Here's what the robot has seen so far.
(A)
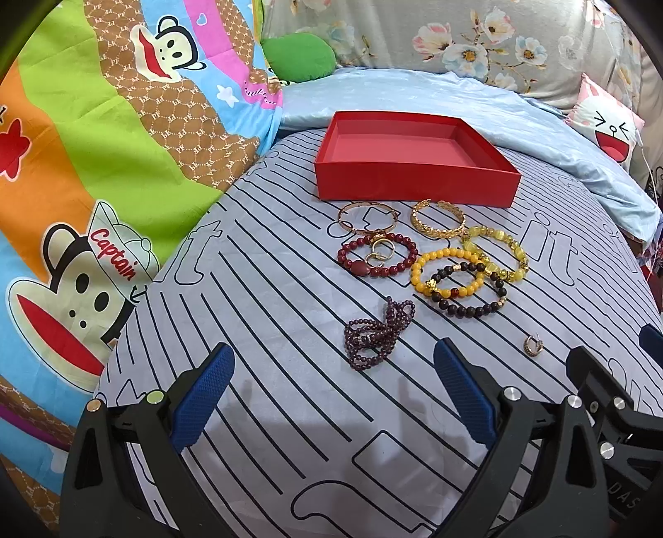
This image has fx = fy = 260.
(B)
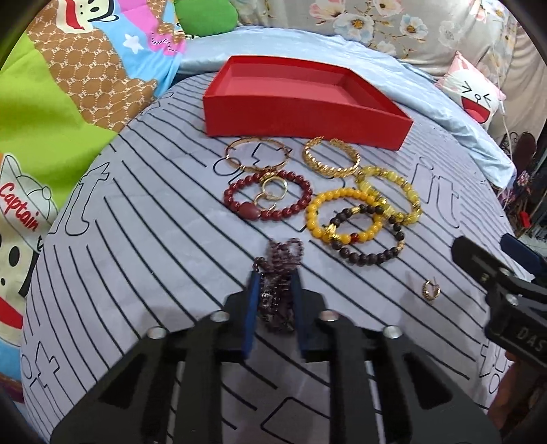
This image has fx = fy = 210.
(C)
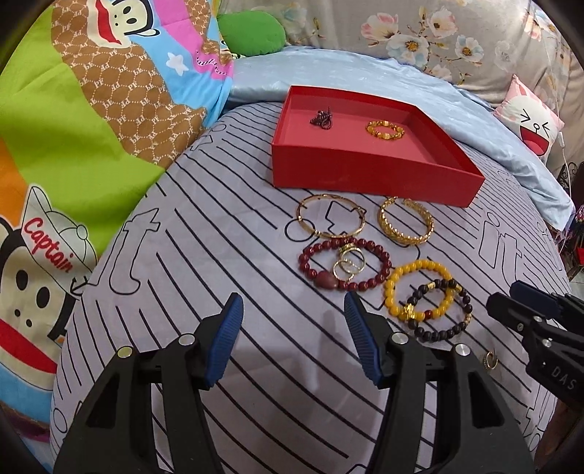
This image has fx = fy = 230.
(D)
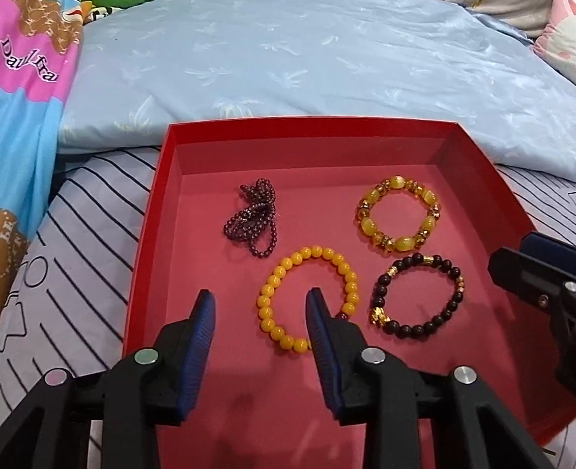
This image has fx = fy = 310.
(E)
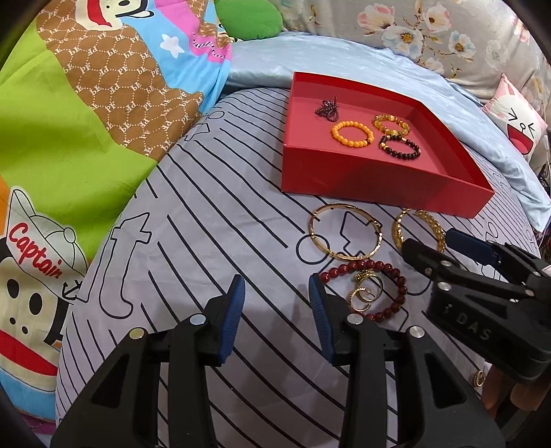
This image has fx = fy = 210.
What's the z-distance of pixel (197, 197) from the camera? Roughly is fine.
7 in
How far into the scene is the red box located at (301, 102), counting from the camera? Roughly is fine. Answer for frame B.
7 in
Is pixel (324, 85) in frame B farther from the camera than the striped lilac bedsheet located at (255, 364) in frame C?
yes
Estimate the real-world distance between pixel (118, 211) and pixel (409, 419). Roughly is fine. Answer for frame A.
15 in
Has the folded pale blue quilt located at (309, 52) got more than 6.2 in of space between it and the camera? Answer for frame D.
yes
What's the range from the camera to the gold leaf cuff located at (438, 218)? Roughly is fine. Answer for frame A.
10 in
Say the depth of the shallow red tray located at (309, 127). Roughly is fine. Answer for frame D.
9 in
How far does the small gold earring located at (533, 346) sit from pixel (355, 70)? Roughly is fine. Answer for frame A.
48 in
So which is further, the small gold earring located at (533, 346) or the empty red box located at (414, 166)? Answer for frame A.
the empty red box
